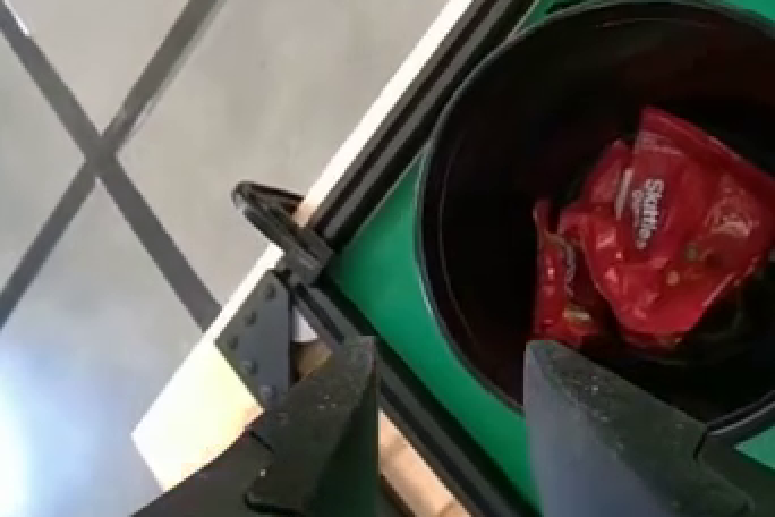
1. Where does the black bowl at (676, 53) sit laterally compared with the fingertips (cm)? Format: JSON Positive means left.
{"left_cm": -9.4}
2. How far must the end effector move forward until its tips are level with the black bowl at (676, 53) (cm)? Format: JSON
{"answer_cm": 17.6}
